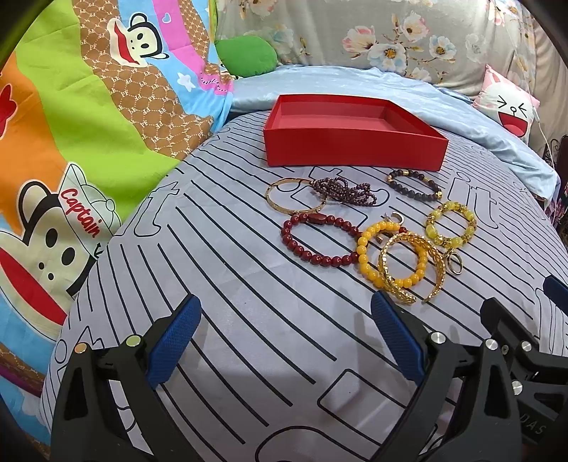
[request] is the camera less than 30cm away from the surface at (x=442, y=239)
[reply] yes
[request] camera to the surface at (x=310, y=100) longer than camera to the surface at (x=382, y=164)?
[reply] yes
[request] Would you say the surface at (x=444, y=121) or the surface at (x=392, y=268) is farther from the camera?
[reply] the surface at (x=444, y=121)
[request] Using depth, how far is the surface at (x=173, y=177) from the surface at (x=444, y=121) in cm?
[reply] about 58.1cm
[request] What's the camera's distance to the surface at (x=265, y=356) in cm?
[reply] about 11.4cm
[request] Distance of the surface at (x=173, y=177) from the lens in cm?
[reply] about 26.4cm
